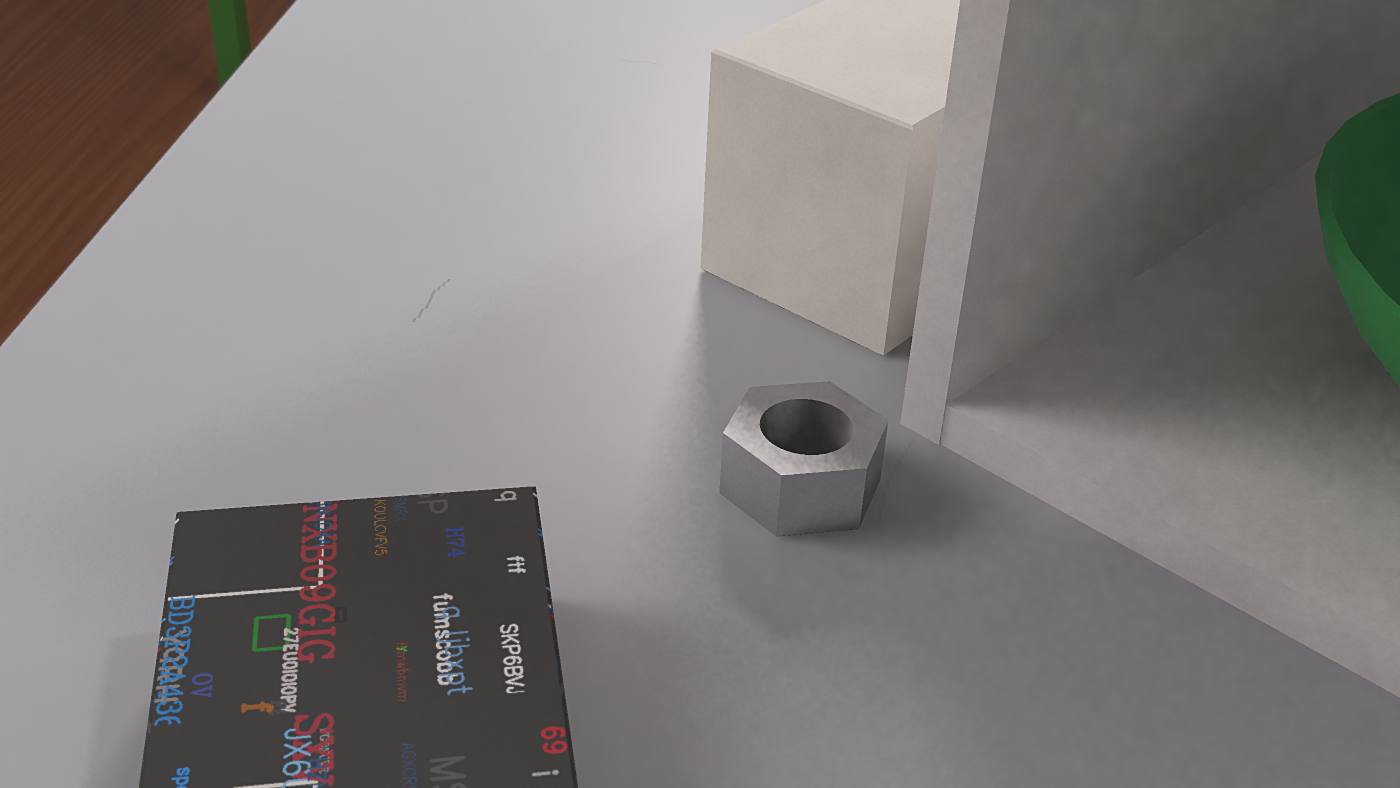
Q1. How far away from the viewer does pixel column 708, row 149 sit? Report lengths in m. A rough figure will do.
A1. Pixel column 708, row 149 sits about 0.42 meters away.

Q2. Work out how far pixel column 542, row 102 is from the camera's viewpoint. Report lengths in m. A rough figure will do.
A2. Somewhere near 0.52 meters.

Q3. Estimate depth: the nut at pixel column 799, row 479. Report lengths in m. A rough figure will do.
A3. Approximately 0.34 meters.

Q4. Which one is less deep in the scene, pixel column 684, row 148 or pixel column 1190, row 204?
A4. Pixel column 1190, row 204 is in front.

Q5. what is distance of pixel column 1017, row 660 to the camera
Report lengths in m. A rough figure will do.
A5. Roughly 0.32 meters from the viewpoint.

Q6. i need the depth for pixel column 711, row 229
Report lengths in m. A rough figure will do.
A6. The camera is 0.43 meters from pixel column 711, row 229.

